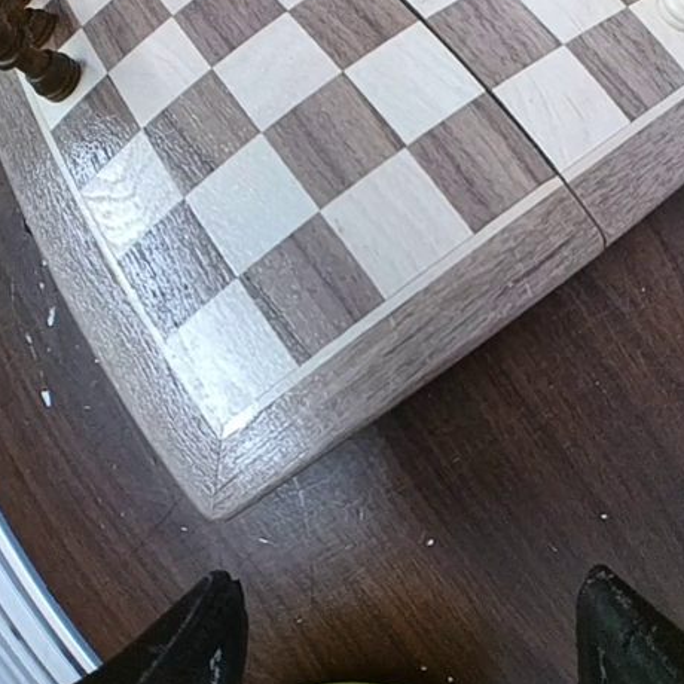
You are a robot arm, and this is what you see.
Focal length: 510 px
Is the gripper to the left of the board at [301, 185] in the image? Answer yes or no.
No.
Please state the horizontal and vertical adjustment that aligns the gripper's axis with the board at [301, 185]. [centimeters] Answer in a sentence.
Aligning the claw with the board at [301, 185] in the gripper's frame takes 2.9 centimeters to the left and 7.0 centimeters up.
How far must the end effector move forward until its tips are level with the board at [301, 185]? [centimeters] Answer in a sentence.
The along-axis distance from the fingertips to the board at [301, 185] works out to 7.6 centimeters.
